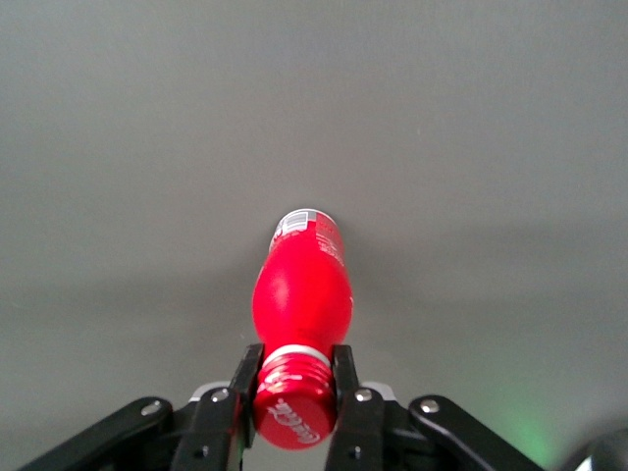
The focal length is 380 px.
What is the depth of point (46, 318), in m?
0.308
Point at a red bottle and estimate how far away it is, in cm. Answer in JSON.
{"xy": [301, 293], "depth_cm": 16.2}
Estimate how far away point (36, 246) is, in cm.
29.1
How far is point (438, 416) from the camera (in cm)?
9.6
